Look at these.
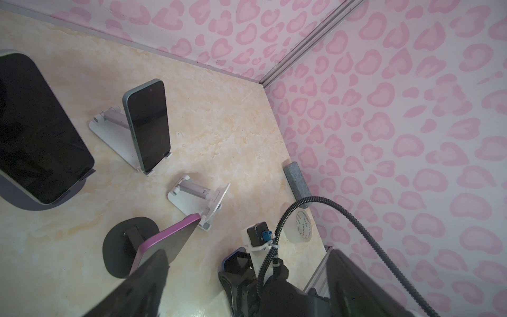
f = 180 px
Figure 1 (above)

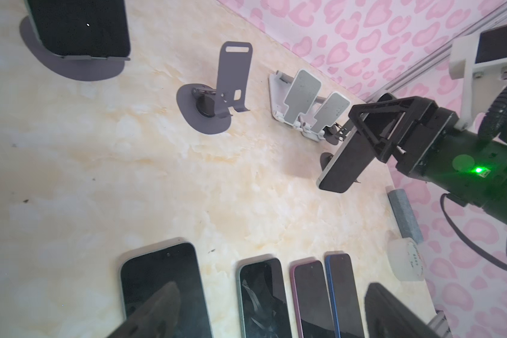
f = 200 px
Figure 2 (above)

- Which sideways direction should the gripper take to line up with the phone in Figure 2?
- Right.
